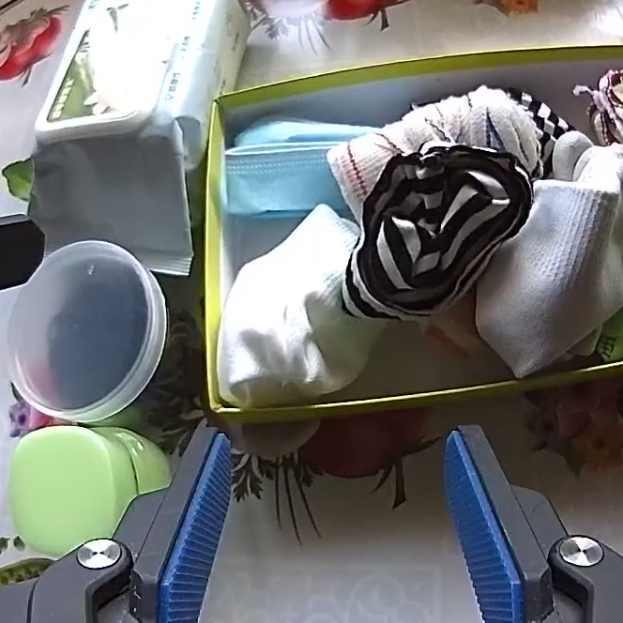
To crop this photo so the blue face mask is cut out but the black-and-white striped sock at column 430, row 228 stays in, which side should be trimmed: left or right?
Left

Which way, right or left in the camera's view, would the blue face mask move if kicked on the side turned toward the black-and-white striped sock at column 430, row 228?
Left

